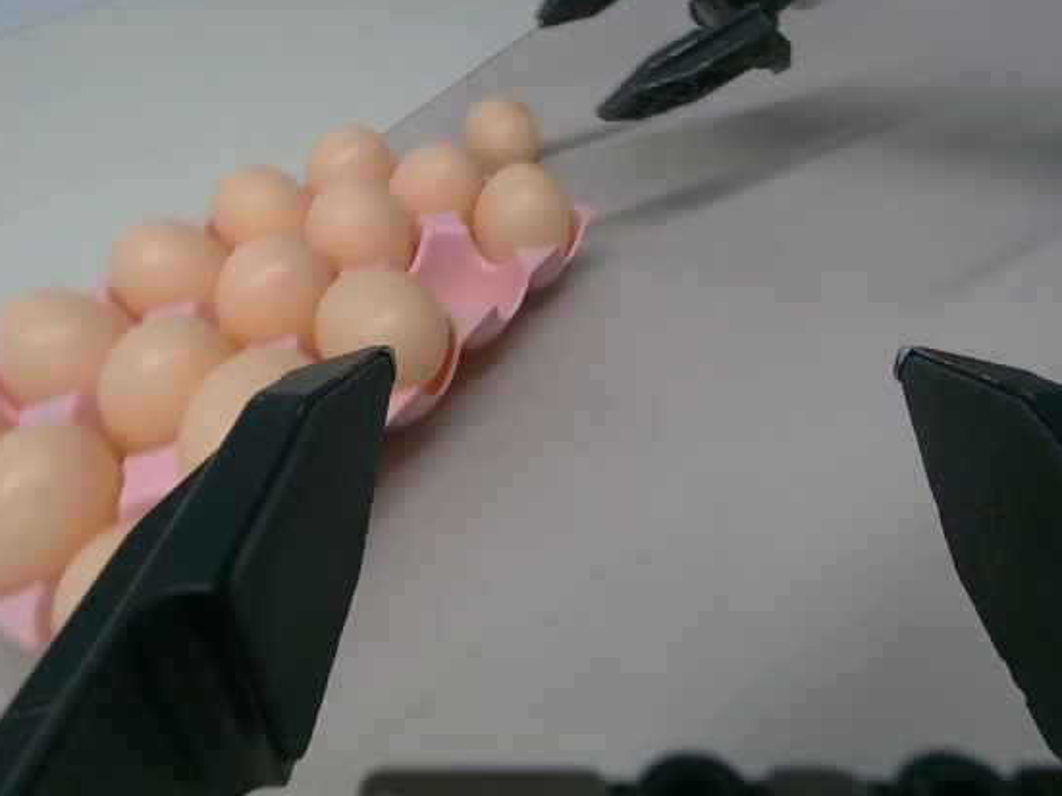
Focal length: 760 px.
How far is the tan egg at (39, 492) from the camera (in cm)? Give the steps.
Real size ~ 4.3 cm
Edges: (39, 423), (39, 579)
Apparent size = 579 - 423 = 156 px
Depth = focal length * real size / apparent size = 760 * 4.3 / 156 = 20.9 cm
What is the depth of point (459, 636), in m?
0.207
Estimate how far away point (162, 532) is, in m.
0.063
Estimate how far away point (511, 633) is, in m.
0.207
